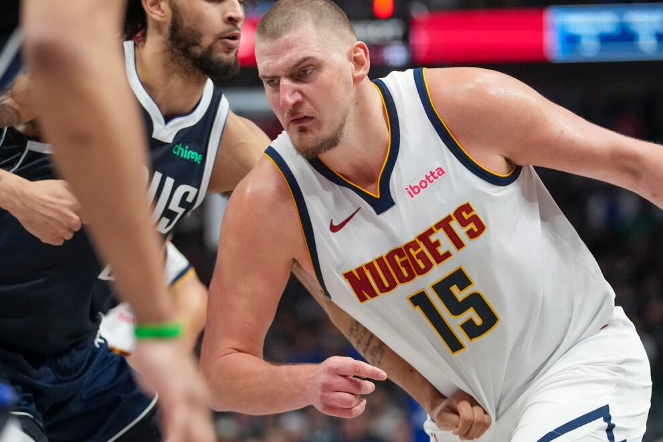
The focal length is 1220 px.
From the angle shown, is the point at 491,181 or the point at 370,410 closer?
the point at 491,181

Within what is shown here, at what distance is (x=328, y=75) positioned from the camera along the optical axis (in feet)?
12.9

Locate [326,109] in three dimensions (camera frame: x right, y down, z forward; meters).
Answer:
(-0.02, -0.36, 3.92)

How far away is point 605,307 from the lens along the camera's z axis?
415cm

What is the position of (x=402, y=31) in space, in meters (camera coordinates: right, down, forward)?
(0.66, -1.78, 11.40)

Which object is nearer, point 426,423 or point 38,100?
point 38,100

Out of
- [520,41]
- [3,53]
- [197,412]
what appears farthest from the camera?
[520,41]

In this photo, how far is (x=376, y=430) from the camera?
14094 millimetres

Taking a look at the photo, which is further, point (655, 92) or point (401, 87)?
point (655, 92)

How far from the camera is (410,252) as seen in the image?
3.94 meters

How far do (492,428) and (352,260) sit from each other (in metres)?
0.74

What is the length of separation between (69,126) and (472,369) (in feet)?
8.87

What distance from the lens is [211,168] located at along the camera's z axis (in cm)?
439

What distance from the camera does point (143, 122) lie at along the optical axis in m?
4.20

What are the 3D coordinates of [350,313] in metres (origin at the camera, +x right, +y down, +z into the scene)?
(0.07, 0.31, 4.14)

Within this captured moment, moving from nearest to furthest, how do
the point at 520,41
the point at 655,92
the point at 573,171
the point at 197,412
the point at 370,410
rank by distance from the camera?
the point at 197,412 → the point at 573,171 → the point at 520,41 → the point at 370,410 → the point at 655,92

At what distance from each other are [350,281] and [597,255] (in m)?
13.5

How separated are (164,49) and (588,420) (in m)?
1.94

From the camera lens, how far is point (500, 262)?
393 centimetres

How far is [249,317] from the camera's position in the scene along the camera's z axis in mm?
3927

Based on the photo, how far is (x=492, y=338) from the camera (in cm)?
395

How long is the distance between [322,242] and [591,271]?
929 mm

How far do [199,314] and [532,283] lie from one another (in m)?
1.60
